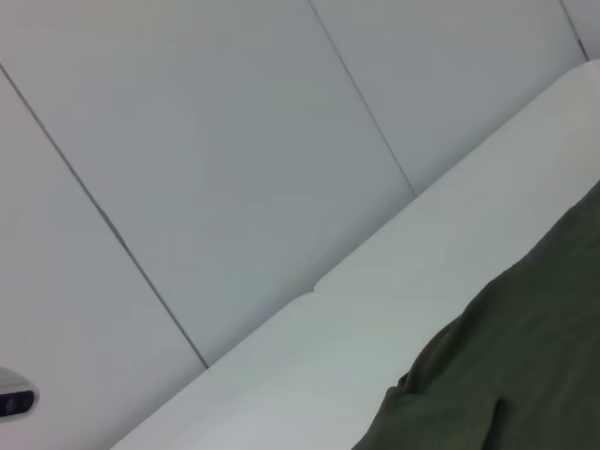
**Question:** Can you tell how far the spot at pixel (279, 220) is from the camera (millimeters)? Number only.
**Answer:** 976

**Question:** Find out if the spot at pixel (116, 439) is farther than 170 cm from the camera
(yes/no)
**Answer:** no

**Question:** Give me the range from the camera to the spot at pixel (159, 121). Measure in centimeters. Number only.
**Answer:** 89.7

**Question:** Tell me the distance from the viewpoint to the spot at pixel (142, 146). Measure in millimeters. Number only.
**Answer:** 888

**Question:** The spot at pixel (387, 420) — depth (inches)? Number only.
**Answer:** 21.9

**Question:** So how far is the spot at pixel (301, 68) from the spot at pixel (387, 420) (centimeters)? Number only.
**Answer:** 55.9

